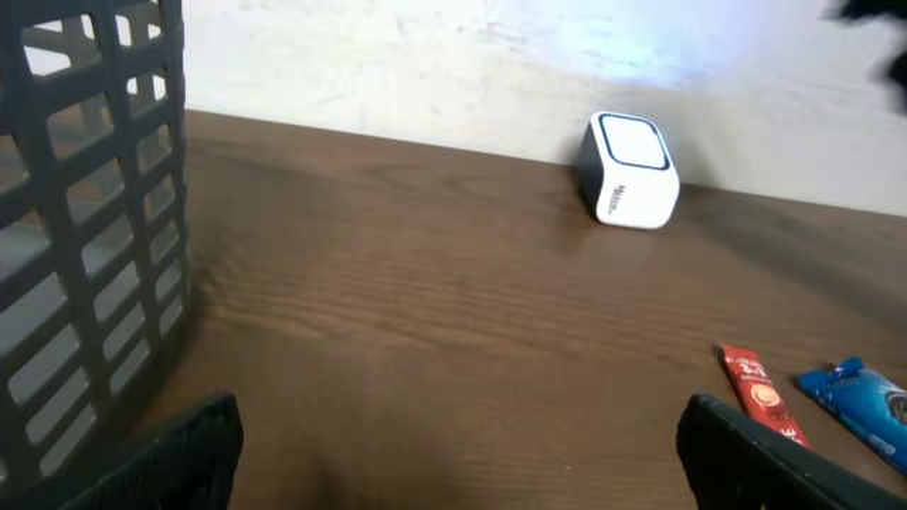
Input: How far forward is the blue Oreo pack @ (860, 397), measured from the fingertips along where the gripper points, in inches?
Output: 6.6 in
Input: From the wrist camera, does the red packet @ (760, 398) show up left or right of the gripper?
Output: Right
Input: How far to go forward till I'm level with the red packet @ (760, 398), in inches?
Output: 6.6 in
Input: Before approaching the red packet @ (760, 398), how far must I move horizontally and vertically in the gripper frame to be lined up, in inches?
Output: 8.2 in to the right, then 6.0 in down
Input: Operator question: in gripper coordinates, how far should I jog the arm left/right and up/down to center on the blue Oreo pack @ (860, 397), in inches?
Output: 10.9 in to the right, then 6.0 in down
